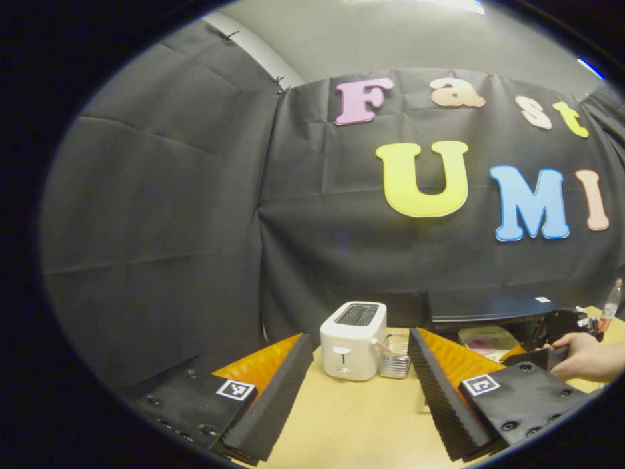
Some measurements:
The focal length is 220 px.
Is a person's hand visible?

Yes, a hand is visible at the right side.

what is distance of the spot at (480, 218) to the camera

Around 0.563 meters.

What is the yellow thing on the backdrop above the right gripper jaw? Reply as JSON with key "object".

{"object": "letter U"}

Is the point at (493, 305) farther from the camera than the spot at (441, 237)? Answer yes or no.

No.

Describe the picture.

A fisheye view over a gripper's two jaws shows a wooden table with a white toaster and other items, a hand at the right, and black fabric behind with colorful letters reading "Fast UMI".

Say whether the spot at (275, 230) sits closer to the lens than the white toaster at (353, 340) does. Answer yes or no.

No.

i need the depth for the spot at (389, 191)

Around 0.711 meters.

